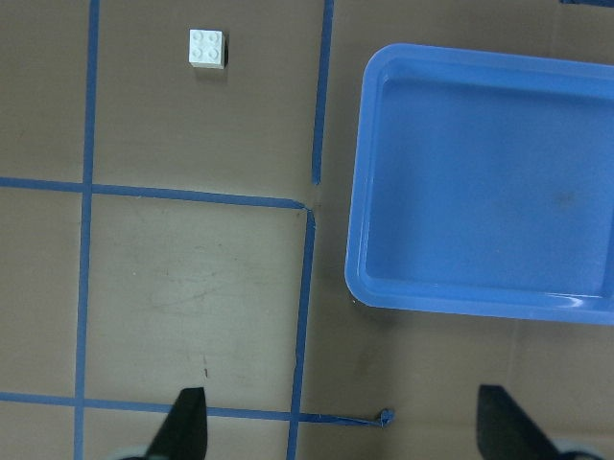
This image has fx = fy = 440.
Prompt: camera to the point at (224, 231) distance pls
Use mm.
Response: 479 mm.

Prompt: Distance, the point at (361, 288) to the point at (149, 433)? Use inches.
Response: 11.4 in.

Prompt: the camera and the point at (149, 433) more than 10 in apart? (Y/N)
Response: Y.

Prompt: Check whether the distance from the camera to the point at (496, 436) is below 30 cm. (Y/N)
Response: Y.

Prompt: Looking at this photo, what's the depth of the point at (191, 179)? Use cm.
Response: 47.4 cm.

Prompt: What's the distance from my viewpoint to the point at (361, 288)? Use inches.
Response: 18.0 in.

